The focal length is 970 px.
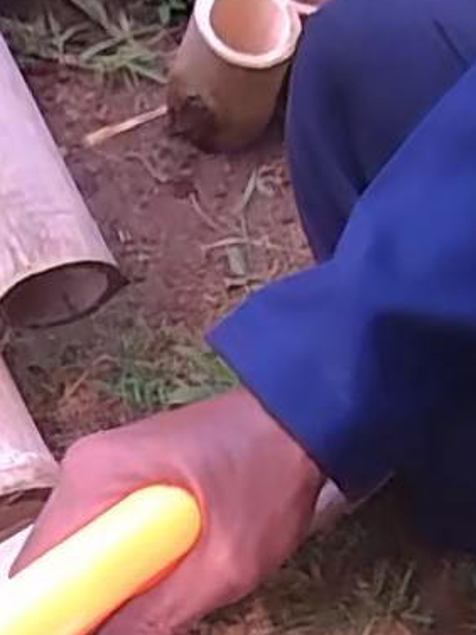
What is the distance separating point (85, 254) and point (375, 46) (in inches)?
7.71

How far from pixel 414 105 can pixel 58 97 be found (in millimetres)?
359

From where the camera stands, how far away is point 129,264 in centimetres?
74.5

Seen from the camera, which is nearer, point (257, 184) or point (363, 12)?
point (363, 12)

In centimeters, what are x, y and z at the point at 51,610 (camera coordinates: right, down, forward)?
(-6.0, 9.3, 29.7)

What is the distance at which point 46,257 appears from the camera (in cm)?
52.3

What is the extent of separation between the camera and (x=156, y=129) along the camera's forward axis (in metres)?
0.81

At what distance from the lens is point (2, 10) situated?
0.82 metres

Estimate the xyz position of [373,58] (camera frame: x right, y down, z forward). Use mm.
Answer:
(74, -139, 561)

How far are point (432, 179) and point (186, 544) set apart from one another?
6.23 inches

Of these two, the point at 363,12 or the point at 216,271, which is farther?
the point at 216,271

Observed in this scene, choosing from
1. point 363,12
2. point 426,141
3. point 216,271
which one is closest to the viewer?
point 426,141

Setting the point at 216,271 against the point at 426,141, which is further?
the point at 216,271

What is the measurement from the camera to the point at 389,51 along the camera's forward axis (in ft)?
1.84

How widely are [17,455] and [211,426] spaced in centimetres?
21.9

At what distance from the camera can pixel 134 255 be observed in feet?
2.46

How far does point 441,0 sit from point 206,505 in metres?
0.35

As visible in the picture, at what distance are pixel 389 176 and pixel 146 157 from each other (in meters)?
0.45

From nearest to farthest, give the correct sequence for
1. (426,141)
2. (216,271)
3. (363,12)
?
(426,141) < (363,12) < (216,271)

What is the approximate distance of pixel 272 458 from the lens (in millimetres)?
331

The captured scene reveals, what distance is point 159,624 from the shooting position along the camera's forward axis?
314mm

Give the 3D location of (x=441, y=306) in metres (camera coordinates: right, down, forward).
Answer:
(0.070, -0.003, 0.339)

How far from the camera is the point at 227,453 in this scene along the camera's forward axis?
0.33 m
